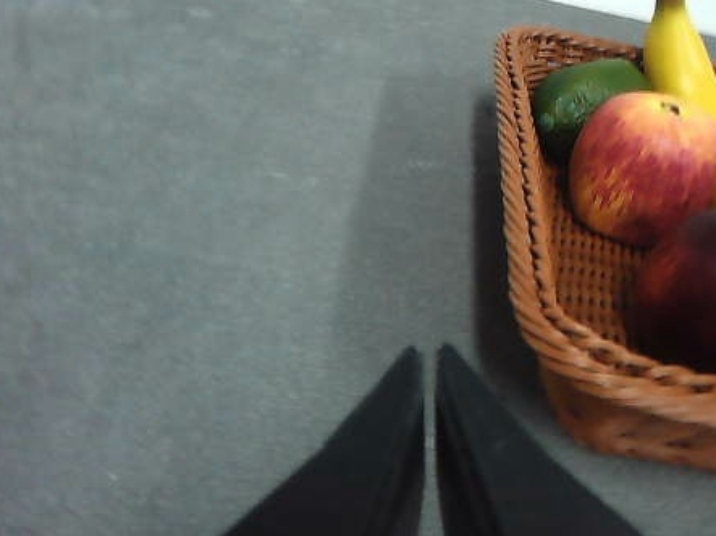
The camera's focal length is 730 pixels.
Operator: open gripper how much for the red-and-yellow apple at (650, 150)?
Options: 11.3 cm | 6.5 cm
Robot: 6.5 cm
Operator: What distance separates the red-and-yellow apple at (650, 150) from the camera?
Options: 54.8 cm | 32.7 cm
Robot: 32.7 cm
